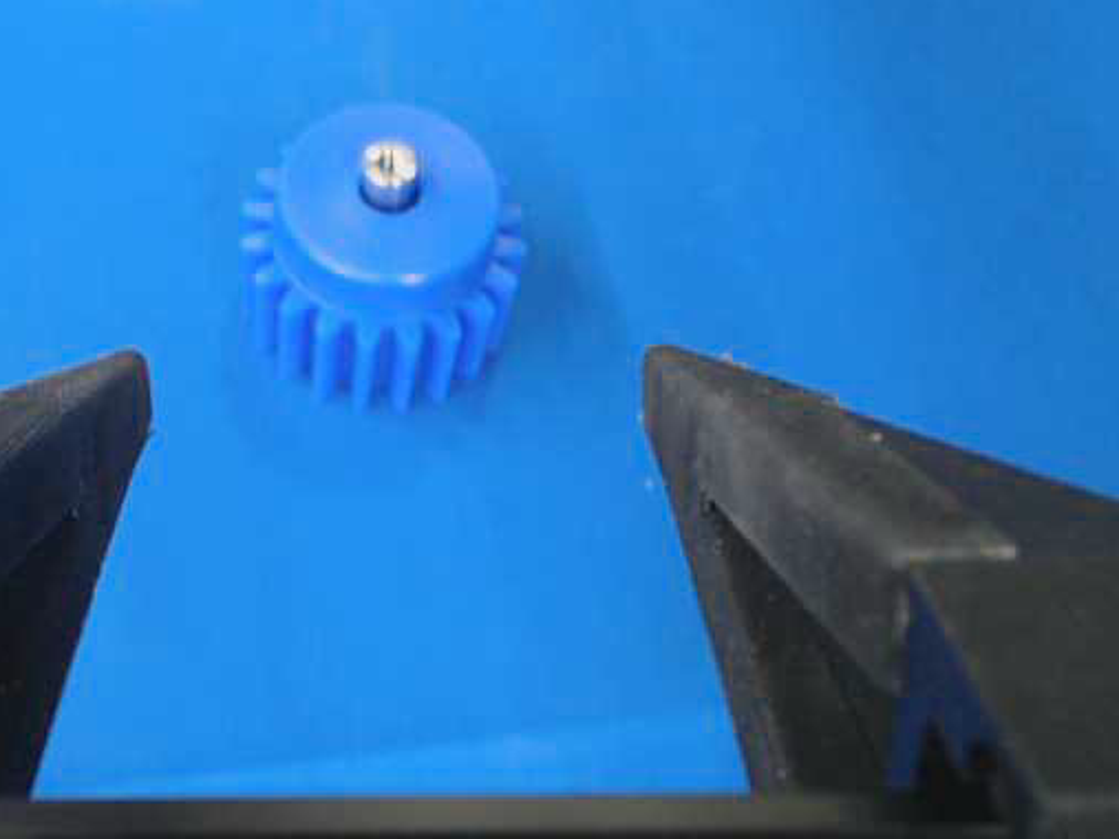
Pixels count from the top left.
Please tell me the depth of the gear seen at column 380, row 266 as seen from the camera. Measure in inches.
11.8 inches

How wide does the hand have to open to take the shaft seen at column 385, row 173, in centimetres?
1.3 centimetres

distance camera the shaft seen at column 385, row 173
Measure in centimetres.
30.7 centimetres

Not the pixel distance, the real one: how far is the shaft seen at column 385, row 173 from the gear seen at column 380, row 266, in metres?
0.022 metres

